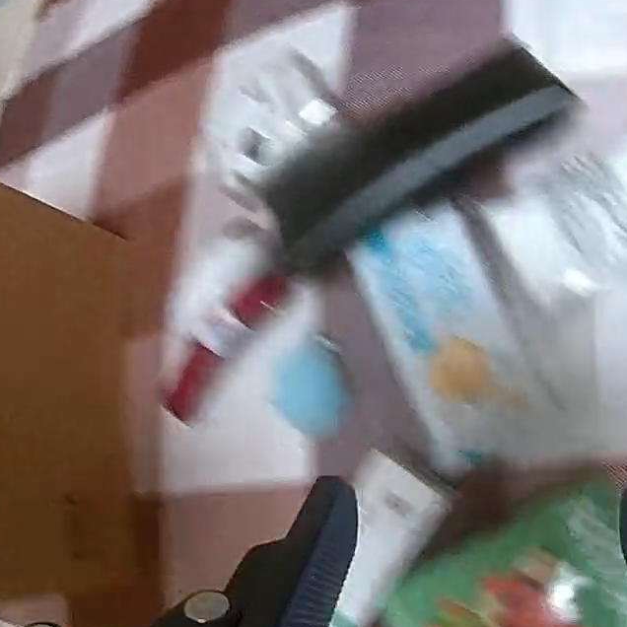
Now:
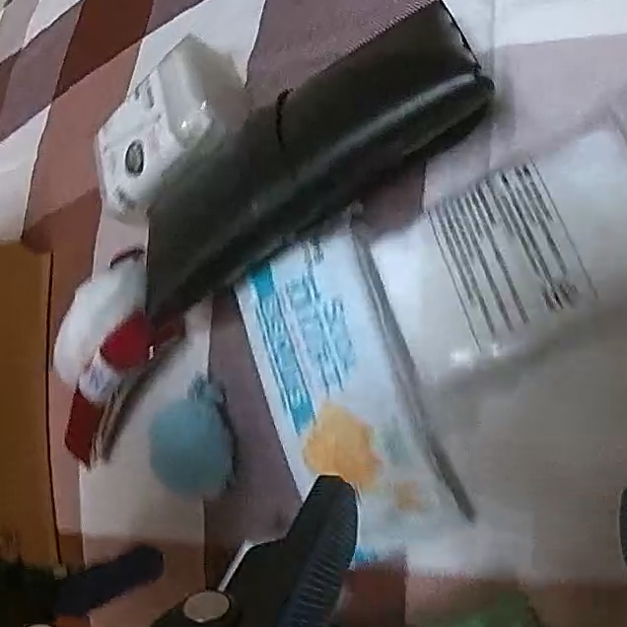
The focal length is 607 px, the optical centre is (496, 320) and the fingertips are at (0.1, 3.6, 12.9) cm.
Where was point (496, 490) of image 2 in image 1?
[584, 394]
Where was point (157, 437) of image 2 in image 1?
[275, 381]
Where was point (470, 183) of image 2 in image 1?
[543, 172]
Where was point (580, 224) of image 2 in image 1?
out of view
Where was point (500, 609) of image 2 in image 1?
[595, 483]
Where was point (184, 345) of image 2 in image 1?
[296, 302]
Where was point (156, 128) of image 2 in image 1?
[276, 123]
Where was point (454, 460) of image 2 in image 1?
[551, 374]
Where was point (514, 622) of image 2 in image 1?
[609, 488]
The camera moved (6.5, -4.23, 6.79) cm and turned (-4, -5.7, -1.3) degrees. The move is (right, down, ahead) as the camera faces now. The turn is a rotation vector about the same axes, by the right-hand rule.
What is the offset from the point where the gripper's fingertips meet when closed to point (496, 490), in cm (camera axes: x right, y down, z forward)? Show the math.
In image 1: (584, 394)
Lens distortion: small
Corrected for the turn = (584, 394) rotated by (4, 5.7, 1.3) degrees = (645, 355)
Parallax in x = 645 - 496 = 149 px
Pixels from centre = 645 - 496 = 149 px
Depth = (focal length * move right - pixels from centre * move ahead) / parallax = (607 * 6.5 - 149 * 6.79) / 149 = (3945.5 - 1011.71) / 149 = 2933.79 / 149 = 19.7 cm
Right of the camera ≈ 0.0 cm
Down from the camera ≈ 5.7 cm
From the fingertips = (right, down, depth) - fingertips = (0.0, 5.7, 19.7) - (0.1, 3.6, 12.9) = (-0.1, 2.1, 6.8) cm
If I closed now, would that point be between the fingertips? no
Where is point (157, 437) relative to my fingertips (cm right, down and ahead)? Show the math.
In image 1: (275, 381)
Lens distortion: too large to triangulate
Estimated depth ≈ 22.9 cm
Right of the camera ≈ -14.7 cm
Down from the camera ≈ 5.0 cm
From the fingertips = (right, down, depth) - fingertips = (-14.7, 5.0, 22.9) - (0.1, 3.6, 12.9) = (-14.8, 1.4, 10.0) cm
If I closed now, would that point be between the fingertips? no
